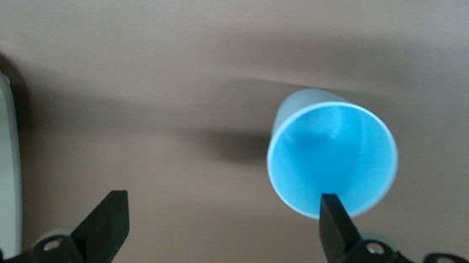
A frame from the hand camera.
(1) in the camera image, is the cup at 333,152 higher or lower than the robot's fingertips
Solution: The cup at 333,152 is higher in the camera image.
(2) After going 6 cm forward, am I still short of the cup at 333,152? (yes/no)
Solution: Yes
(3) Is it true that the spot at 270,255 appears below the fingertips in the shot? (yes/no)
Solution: Yes.
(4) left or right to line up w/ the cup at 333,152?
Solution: Right for the cup at 333,152.
